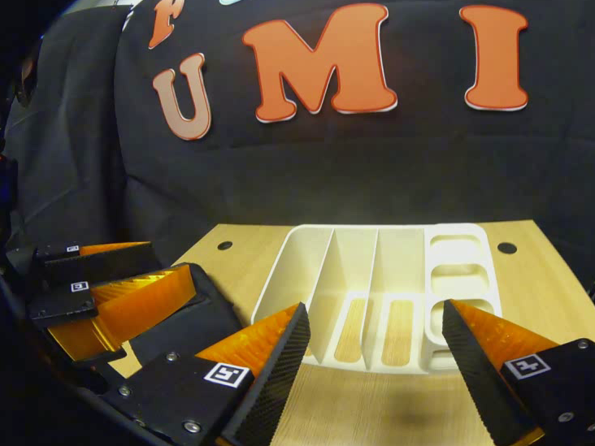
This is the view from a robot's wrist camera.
The distance between the camera and the cutlery tray at pixel (380, 293) comes out to 0.478 metres.
Relative to the camera, pixel (472, 54) sits at a depth of 0.328 metres.
From where the picture was taken, pixel (441, 293) is about 0.275 metres away.
Comparing how far pixel (284, 236) and pixel (296, 166) are from the camera, the farther is pixel (284, 236).
The range from the camera to pixel (319, 360) is 0.373 metres.
Pixel (564, 263) has a depth from the camera of 0.339 metres.
